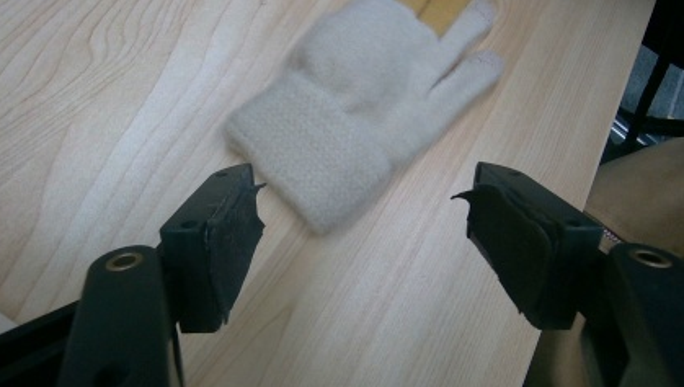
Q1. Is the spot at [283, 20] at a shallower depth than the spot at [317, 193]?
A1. No.

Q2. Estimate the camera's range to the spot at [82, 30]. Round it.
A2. Approx. 7 inches.

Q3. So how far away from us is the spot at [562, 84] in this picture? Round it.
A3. Approx. 10 inches.

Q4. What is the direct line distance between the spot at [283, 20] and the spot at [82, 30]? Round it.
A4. Approx. 4 inches.

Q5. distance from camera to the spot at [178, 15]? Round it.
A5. Approx. 8 inches.

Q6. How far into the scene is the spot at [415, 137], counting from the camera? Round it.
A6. Approx. 8 inches.

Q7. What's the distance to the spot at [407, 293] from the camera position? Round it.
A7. Approx. 7 inches.

